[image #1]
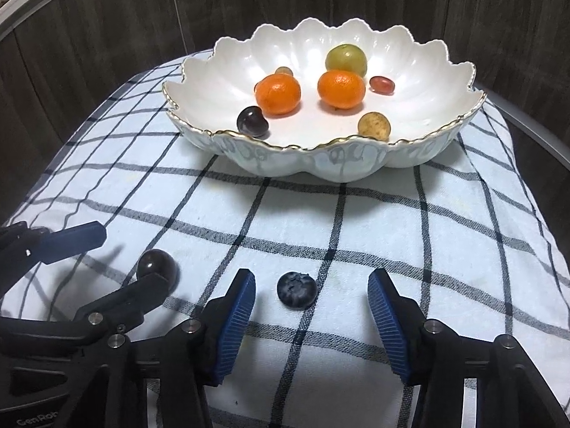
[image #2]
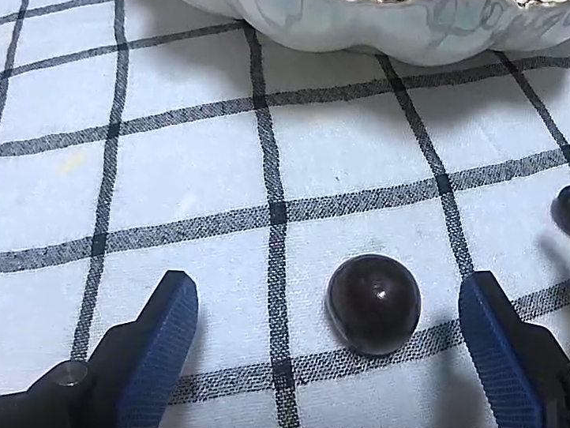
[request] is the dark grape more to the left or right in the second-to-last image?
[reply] Left.
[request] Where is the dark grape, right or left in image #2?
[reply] Right.
